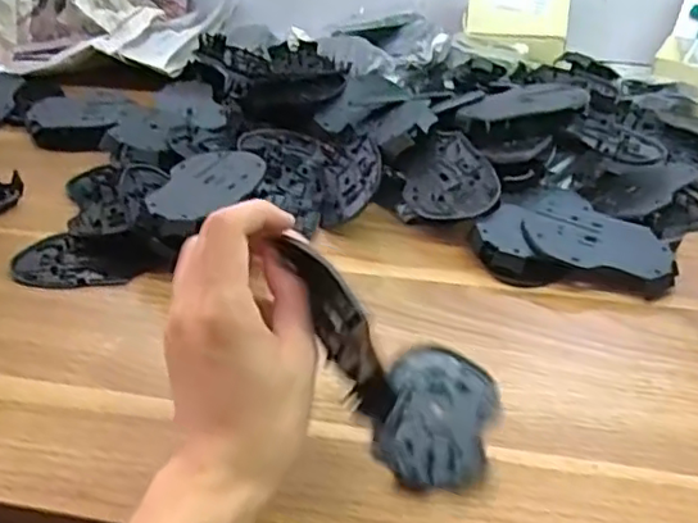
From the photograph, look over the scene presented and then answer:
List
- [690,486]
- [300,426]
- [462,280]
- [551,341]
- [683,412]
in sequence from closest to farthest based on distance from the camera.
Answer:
[300,426], [690,486], [683,412], [551,341], [462,280]

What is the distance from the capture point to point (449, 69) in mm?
868

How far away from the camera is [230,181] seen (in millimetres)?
612

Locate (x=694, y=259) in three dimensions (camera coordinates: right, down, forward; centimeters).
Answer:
(27.2, -0.2, 59.4)

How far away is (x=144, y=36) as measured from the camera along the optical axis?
92.6 cm

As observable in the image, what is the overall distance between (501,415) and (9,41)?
0.778m

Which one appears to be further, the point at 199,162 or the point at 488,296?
the point at 199,162

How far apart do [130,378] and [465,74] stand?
534 mm

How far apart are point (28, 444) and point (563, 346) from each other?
0.353 metres

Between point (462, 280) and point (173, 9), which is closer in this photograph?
point (462, 280)

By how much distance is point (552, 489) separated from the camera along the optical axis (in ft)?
1.393

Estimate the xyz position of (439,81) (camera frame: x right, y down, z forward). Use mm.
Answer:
(105, -209, 875)

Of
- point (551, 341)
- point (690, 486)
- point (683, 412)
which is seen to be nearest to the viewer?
point (690, 486)

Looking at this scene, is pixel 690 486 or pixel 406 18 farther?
pixel 406 18

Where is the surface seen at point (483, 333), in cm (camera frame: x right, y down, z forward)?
(9.5, 5.1, 53.3)

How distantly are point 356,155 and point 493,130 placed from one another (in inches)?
4.99

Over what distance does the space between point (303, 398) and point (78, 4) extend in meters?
0.765

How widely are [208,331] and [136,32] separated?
698mm

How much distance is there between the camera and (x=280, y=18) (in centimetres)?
109.5

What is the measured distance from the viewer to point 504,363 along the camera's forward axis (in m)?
0.506

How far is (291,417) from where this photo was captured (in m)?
0.363

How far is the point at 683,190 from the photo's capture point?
668mm

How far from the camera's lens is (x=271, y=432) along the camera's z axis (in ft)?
1.167
